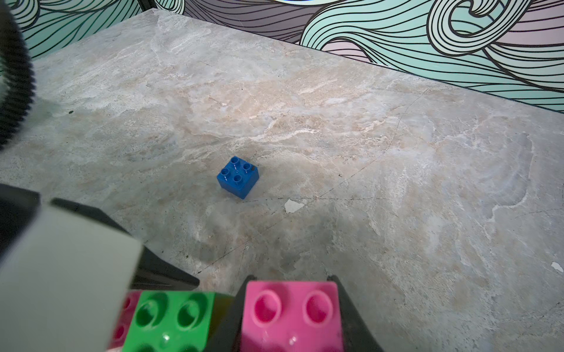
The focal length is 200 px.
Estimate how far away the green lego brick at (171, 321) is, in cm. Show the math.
True size ≈ 3.1 cm
Edges: (132, 321), (211, 321)
Apparent size = 211 - 132 = 79 px
Distance from the camera = focal length * true size / apparent size = 200 * 3.1 / 79 = 7.8 cm
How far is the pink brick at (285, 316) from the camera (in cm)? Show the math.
True size ≈ 3.2 cm
Edges: (243, 316), (340, 316)
Apparent size = 340 - 243 = 97 px
Distance from the camera = focal length * true size / apparent size = 200 * 3.2 / 97 = 6.6 cm
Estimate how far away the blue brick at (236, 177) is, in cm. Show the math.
True size ≈ 3.6 cm
Edges: (228, 190), (248, 162)
Apparent size = sqrt((248 - 228)^2 + (190 - 162)^2) = 34 px
Distance from the camera = focal length * true size / apparent size = 200 * 3.6 / 34 = 21.2 cm
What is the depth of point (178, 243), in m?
0.190
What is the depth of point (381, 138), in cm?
27.3
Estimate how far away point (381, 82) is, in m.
0.349
